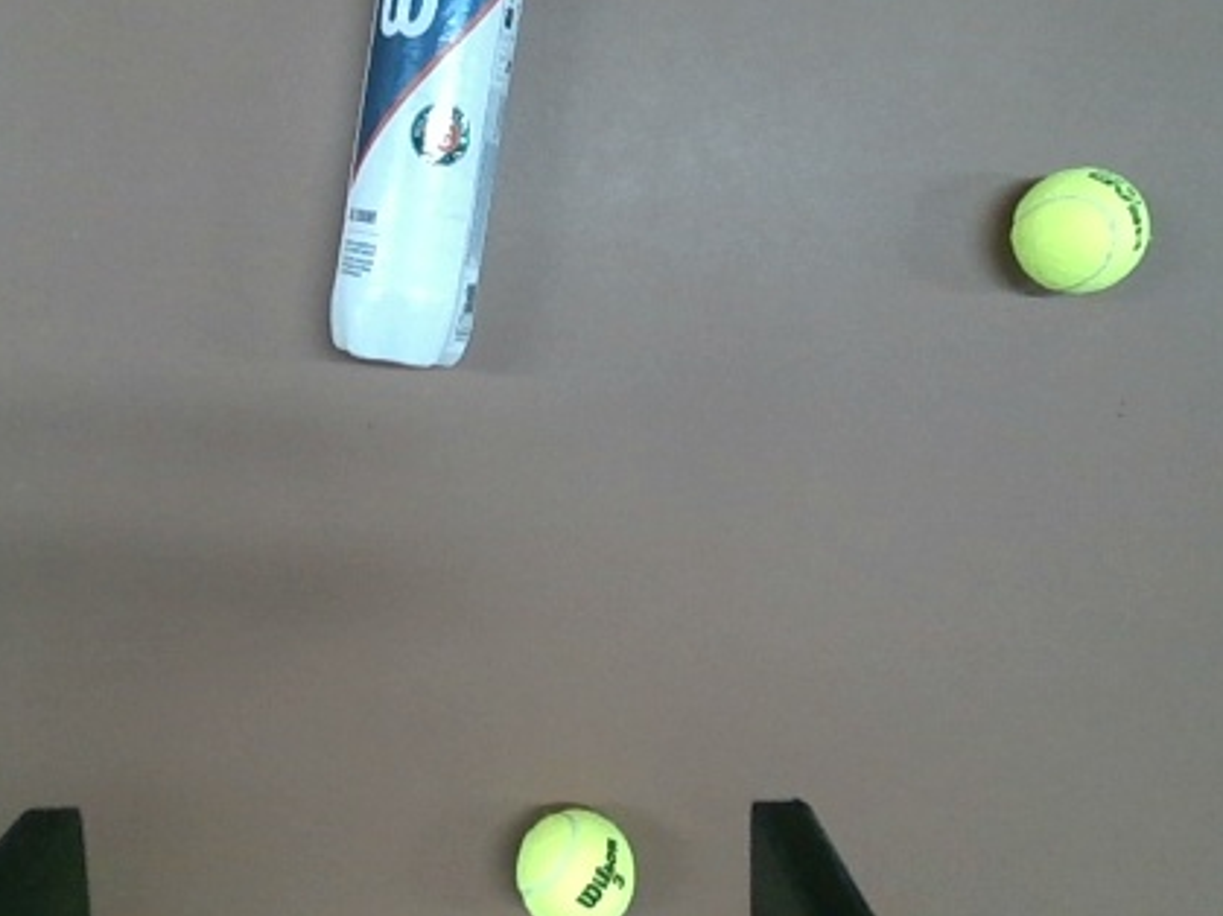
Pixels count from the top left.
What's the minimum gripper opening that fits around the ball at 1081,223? 2.7 in wide.
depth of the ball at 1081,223 22.7 in, roughly.
